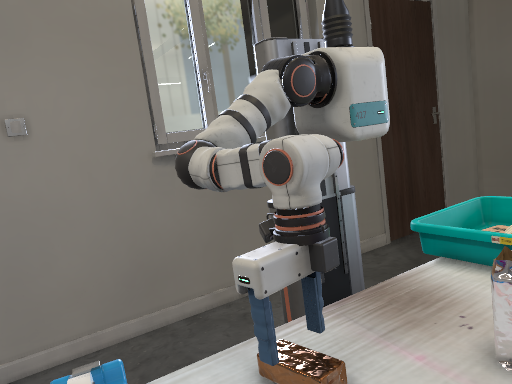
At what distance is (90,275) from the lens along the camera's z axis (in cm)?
224.6

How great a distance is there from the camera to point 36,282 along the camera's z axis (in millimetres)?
2110

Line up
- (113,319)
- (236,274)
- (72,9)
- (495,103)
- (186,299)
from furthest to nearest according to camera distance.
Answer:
(495,103) → (186,299) → (113,319) → (72,9) → (236,274)

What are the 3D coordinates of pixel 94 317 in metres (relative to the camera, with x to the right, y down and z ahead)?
(-0.887, 0.689, 2.268)

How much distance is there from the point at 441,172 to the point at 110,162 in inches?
116.34

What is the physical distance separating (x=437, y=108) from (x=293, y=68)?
133.60 inches

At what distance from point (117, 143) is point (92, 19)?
0.66 metres

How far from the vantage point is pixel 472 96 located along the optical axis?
4014 mm

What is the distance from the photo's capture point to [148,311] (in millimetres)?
2425

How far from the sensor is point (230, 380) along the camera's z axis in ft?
1.78

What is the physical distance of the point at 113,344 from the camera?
2.31 metres

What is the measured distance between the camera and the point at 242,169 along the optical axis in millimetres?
609

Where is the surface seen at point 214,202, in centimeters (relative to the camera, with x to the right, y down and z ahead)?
(-26.3, 6.7, 261.6)

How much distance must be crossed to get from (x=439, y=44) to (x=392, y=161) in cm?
120.8

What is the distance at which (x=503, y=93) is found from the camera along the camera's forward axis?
12.410 ft

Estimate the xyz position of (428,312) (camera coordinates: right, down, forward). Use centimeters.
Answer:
(27.3, 19.0, 65.2)

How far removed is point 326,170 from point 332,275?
654 mm

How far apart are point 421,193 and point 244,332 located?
223.4cm

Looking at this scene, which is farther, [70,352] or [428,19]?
[428,19]

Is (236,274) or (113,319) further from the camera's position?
(113,319)

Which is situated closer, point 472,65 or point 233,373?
point 233,373

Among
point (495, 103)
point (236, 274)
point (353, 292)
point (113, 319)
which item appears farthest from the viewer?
point (495, 103)

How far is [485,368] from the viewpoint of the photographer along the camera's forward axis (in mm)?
496
